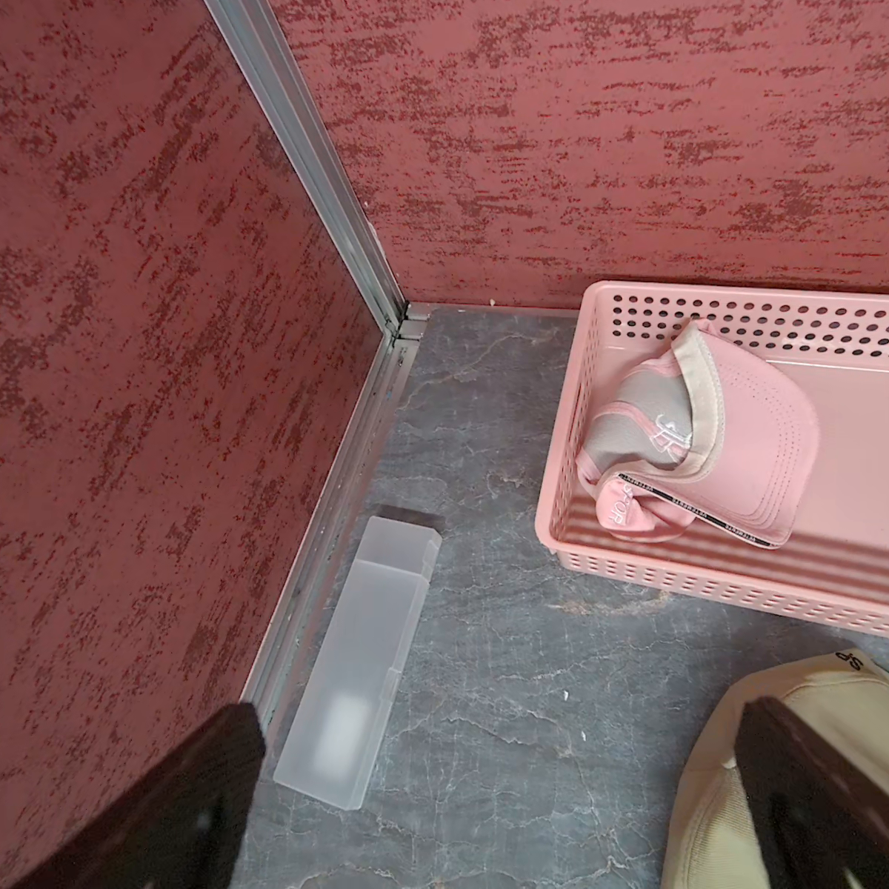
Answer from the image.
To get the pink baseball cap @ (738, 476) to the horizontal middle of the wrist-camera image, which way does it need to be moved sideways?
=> left
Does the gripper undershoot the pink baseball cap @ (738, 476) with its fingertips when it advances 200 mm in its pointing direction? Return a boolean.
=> true
